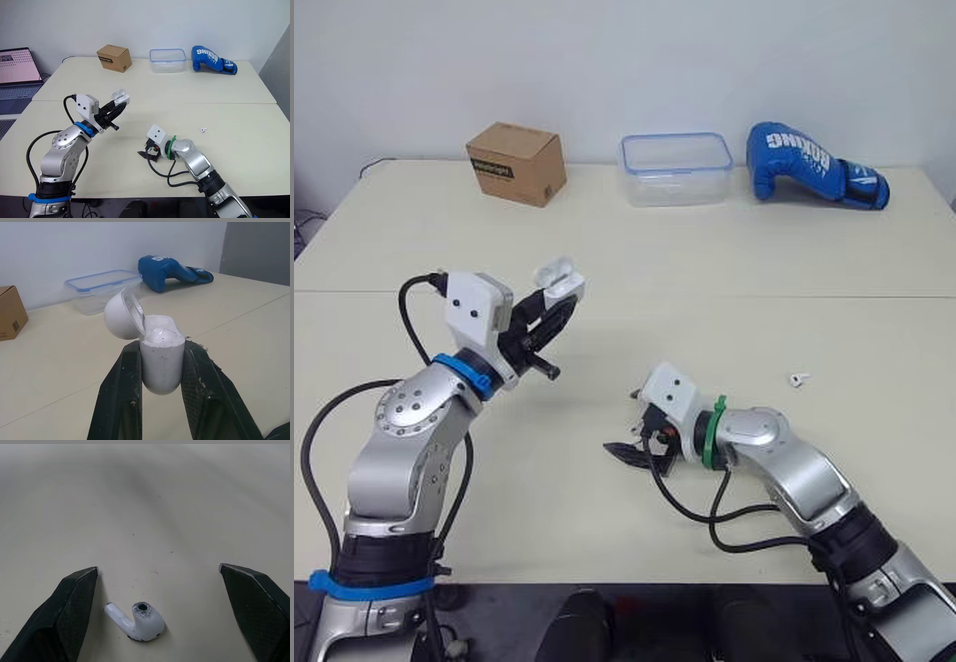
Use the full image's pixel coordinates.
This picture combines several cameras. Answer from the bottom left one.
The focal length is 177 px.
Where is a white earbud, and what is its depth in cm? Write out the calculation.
Pixel: (137, 621)
Edge pixels: (122, 630), (149, 604)
Span in the image = sqrt((149 - 122)^2 + (630 - 604)^2) = 37 px
True span: about 1.8 cm
Depth = focal length * true span / span in the image = 177 * 1.8 / 37 = 8.6 cm
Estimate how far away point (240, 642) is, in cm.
8.6
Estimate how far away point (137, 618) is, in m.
0.080
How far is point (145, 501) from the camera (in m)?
0.146
